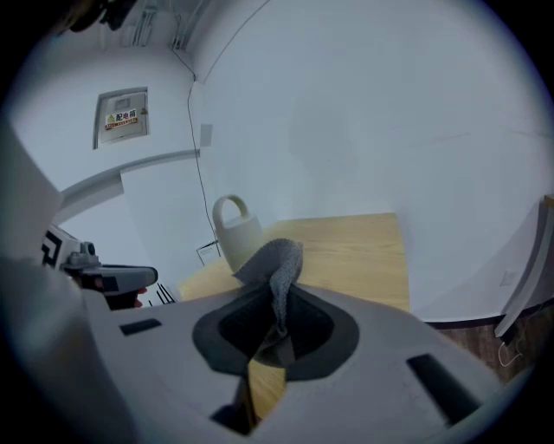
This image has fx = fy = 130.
distance camera the container located at [235, 232]
Answer in mm. A rough figure will do.
138 mm
Measure how far the container located at [235, 232] and the surface at [299, 135] are from each other. Answer in mm. A rough figure will do.
558 mm
From where this photo was taken, how far away is the surface at [277, 201]? Answer in mm. A rough figure will do.
752 mm
The surface at [233, 120] — depth? Answer in mm. A rough figure will do.
733 mm
Depth check: is the surface at [189, 141] in front of the surface at [299, 135] from the camera's point of view?
No
Estimate the distance from the camera to the surface at [321, 214]. Answer in mm. A rough figure will do.
605 mm
distance camera the surface at [339, 225]
Answer in mm. A rough figure will do.
467 mm
